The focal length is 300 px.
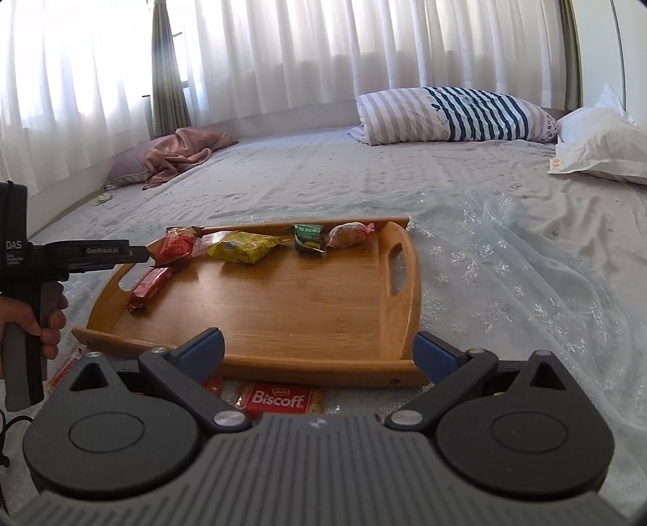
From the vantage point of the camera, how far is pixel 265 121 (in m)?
1.547

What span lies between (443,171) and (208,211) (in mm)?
547

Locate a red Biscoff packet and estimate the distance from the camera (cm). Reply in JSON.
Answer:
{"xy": [278, 399], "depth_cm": 20.2}

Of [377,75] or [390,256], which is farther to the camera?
[377,75]

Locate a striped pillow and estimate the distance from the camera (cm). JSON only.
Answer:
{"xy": [453, 114], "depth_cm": 99.3}

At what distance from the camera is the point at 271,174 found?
0.789 m

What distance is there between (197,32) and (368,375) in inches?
73.78

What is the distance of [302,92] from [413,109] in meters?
0.696

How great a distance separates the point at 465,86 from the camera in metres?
1.250

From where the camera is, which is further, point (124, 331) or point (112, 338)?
point (124, 331)

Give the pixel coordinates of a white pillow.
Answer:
(604, 145)

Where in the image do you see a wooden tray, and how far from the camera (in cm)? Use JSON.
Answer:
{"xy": [290, 299], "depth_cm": 30.4}

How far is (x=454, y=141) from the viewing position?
100.4 cm

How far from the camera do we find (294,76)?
1.379 metres

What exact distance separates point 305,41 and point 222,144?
709mm

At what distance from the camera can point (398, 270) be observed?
1.024 feet

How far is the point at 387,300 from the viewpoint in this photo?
272 millimetres

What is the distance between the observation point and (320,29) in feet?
4.010

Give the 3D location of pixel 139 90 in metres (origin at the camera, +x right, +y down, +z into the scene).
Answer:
(-0.956, -0.893, 1.183)

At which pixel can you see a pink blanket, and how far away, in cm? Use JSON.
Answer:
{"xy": [180, 155], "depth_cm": 108.9}

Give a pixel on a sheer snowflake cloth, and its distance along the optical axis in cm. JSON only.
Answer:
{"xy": [506, 259], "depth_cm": 29.7}

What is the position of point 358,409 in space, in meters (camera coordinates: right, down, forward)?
(0.025, 0.103, 0.196)

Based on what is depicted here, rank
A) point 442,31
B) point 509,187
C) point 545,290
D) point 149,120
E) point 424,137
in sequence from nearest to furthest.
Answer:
point 545,290 → point 509,187 → point 424,137 → point 442,31 → point 149,120
